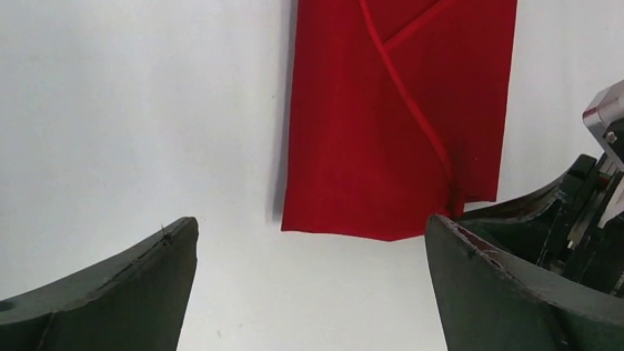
Lateral shift needed to align the end effector with the red napkin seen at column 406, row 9?
Right: 7.3 centimetres
What's the remaining forward stroke to the red napkin?
22.9 centimetres
